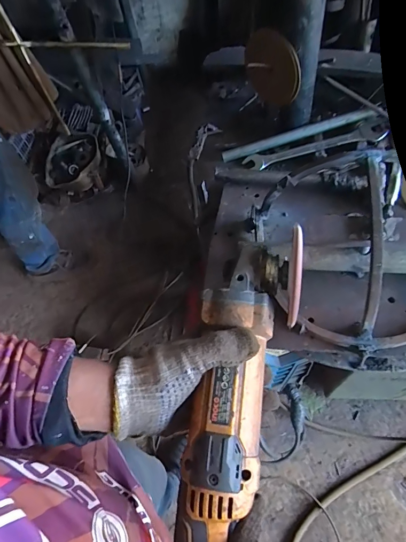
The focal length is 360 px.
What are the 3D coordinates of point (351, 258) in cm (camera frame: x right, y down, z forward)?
(17.2, -1.4, 41.4)

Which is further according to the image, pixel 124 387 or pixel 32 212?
pixel 32 212

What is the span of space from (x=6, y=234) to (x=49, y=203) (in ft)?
1.591

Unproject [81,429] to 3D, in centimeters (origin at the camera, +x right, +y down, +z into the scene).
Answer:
(-10.4, 13.5, 30.6)

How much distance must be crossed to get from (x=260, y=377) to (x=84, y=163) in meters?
1.465

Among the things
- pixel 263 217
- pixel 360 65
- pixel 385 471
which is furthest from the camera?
pixel 385 471

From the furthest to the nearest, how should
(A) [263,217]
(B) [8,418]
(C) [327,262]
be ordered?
(A) [263,217] > (C) [327,262] > (B) [8,418]

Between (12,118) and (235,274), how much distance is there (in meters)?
1.216

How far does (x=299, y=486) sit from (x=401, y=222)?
96.9 cm

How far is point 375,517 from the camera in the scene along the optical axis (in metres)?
0.992

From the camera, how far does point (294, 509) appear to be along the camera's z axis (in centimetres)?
102.1

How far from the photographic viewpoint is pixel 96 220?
169.9 centimetres

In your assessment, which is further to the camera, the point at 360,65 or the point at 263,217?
the point at 360,65

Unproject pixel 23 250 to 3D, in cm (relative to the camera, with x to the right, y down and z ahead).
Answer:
(-62.1, -6.9, 123.9)

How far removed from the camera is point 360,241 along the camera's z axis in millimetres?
367

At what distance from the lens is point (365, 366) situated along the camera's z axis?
16.08 inches

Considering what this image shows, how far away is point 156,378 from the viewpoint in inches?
11.77

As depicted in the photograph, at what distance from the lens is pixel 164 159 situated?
7.628 ft

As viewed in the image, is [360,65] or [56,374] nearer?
[56,374]

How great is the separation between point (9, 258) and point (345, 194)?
4.773 feet

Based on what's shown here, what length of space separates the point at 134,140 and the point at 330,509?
1.690m

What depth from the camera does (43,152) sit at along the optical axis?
5.801ft

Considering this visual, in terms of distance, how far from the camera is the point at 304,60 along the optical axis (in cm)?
49.3
